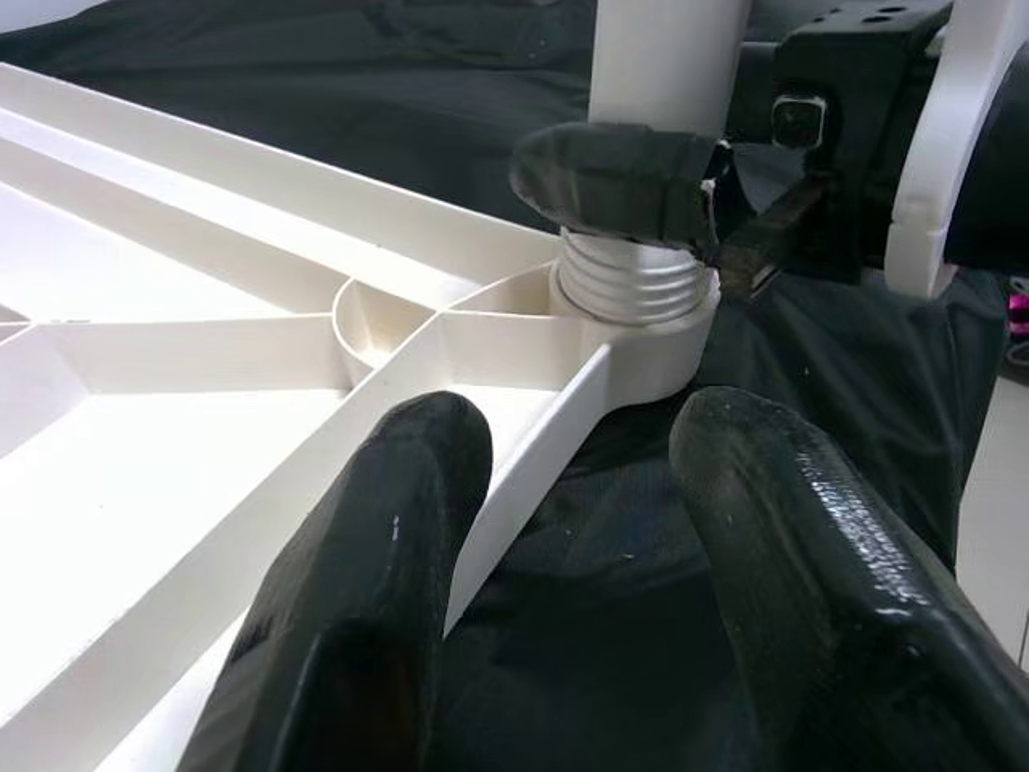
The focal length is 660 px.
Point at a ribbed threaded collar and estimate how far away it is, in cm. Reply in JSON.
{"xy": [635, 285], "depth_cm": 18.8}
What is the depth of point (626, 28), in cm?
15.4
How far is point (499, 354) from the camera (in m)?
0.211
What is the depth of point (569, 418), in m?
0.191
